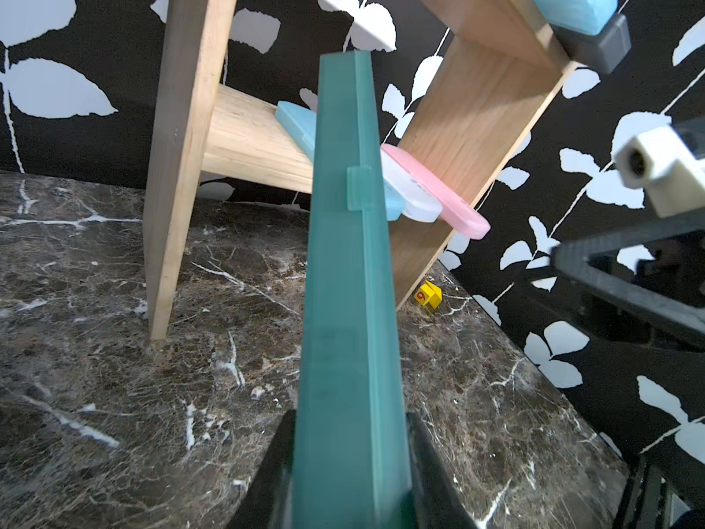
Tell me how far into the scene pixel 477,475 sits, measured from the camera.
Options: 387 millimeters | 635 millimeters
387 millimeters
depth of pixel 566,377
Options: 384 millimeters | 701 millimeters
701 millimeters
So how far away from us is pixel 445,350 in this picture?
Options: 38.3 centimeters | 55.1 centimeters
55.1 centimeters
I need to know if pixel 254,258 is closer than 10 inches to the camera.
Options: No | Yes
No
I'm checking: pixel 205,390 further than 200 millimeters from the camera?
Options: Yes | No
Yes
